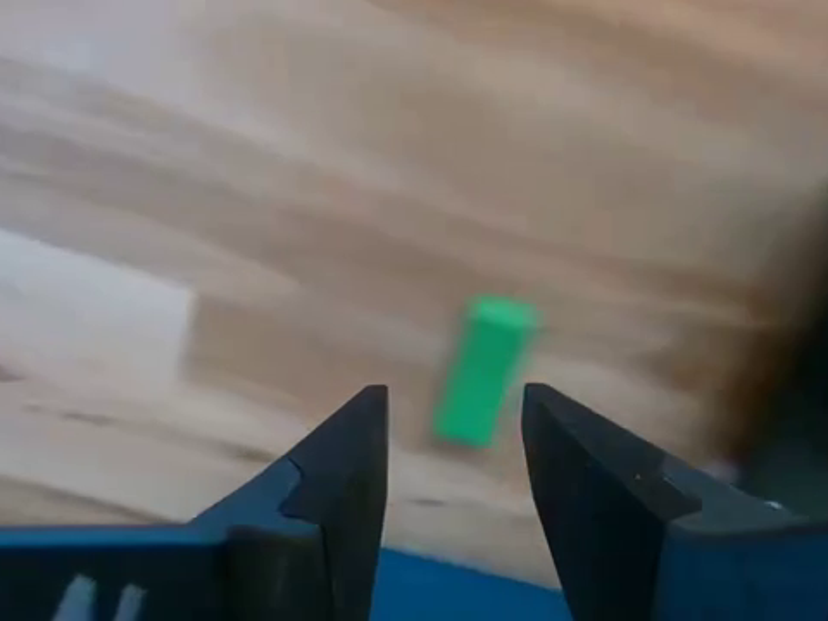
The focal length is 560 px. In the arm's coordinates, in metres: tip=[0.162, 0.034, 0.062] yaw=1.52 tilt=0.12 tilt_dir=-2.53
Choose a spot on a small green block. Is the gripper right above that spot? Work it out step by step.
Small green block: at (504, 319)
Where the gripper would land: (460, 306)
Error right in the picture ≈ 0.014 m
Error up in the picture ≈ -0.005 m
Picture right, in the arm's axes = (cos(yaw), sin(yaw)) = (cos(1.52), sin(1.52)) = (0.051, 0.999)
Picture up, in the arm's axes = (-sin(yaw), cos(yaw)) = (-0.999, 0.051)
Move = error right * picture right + error up * picture up = 0.014 * (0.051, 0.999) + (-0.005) * (-0.999, 0.051) = (0.006, 0.014) m
New position = tip + move = (0.162, 0.034) + (0.006, 0.014) = (0.168, 0.048) m
Length of the move = sqrt(0.006^2 + 0.014^2) = 0.015 m
Lined up (within 0.02 m)? 0.015 < 0.02, so yes
